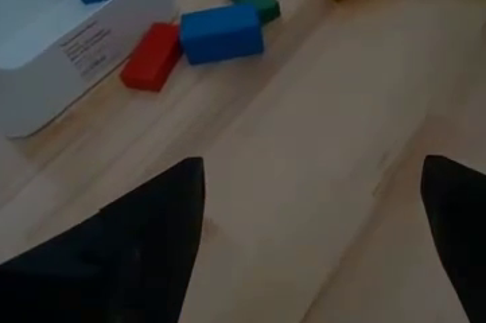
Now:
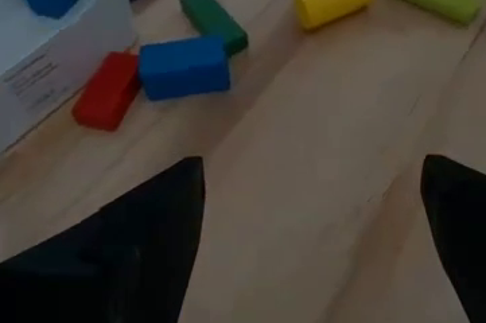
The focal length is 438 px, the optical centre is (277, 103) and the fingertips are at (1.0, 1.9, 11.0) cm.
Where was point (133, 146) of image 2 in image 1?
[175, 105]
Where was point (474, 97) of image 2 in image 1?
out of view
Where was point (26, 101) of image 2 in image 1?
[80, 66]
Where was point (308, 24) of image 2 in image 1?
out of view
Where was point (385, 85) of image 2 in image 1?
[410, 46]
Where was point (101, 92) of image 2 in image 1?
[146, 58]
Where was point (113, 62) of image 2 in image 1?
[157, 32]
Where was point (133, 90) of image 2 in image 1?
[176, 56]
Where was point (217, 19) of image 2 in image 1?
out of view
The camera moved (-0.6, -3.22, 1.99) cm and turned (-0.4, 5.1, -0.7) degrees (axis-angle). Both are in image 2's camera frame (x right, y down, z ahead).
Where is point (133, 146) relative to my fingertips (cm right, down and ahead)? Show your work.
Same point in image 1: (175, 105)
Lens distortion: small
Corrected for the turn = (175, 105) rotated by (0.4, -5.1, 0.7) degrees = (133, 100)
Shift in y = 100 - 146 = -46 px
Pixels from centre = 100 - 103 = -3 px
Depth = (focal length * move down - pixels from centre * move ahead) / shift = (438 * (-3.22) - (-3) * 1.99) / (-46) = (-1410.36 - (-5.97)) / (-46) = -1404.39 / (-46) = 30.5 cm
Right of the camera = (x - centre x) * depth / focal length = (133 - 277) * 30.5 / 438 = -10.0 cm
Down from the camera = (y - centre y) * depth / focal length = (146 - 103) * 30.5 / 438 = 3.0 cm
Offset = (right, down, depth) - fingertips = (-10.0, 3.0, 30.5) - (1.0, 1.9, 11.0) = (-11.0, 1.1, 19.5) cm
Would closing now pinch that exact spot? no
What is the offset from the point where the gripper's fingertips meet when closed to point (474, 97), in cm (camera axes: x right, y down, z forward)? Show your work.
Same point in image 1: out of view, so can't triangulate
Estimated depth ~ 30.8 cm
Right of the camera = (x - centre x) * depth / focal length = (474 - 277) * 30.8 / 438 = 13.9 cm
Down from the camera = (y - centre y) * depth / focal length = (97 - 103) * 30.8 / 438 = -0.4 cm
Offset = (right, down, depth) - fingertips = (13.9, -0.4, 30.8) - (1.0, 1.9, 11.0) = (12.9, -2.3, 19.8) cm
Would closing now pinch that exact spot? no
